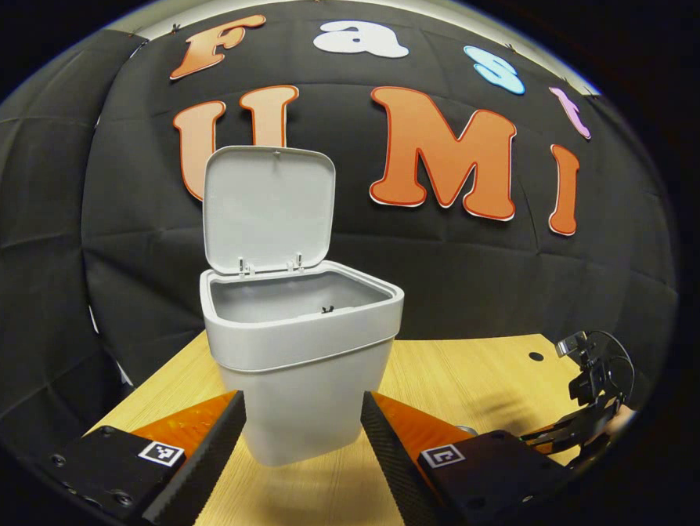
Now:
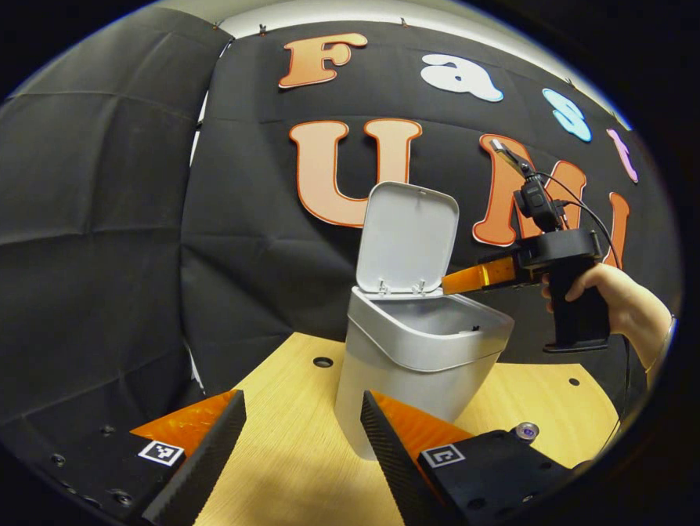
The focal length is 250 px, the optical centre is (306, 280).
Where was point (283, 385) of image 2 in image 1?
[184, 384]
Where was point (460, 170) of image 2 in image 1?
[350, 130]
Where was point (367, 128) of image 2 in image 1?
[243, 101]
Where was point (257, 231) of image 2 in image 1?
[146, 225]
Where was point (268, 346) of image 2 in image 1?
[181, 342]
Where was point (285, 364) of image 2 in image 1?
[190, 362]
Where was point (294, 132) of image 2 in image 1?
[177, 120]
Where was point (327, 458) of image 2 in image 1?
hidden
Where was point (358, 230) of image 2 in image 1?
hidden
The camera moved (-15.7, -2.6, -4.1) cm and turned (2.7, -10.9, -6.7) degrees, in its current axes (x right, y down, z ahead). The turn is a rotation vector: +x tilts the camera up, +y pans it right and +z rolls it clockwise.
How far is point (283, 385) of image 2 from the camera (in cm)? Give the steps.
Same point in image 1: (184, 384)
Lens distortion: too large to triangulate
Estimated depth ≈ 56.4 cm
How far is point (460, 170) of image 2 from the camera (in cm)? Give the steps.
Same point in image 1: (350, 130)
Lens distortion: too large to triangulate
Estimated depth ≈ 46.1 cm
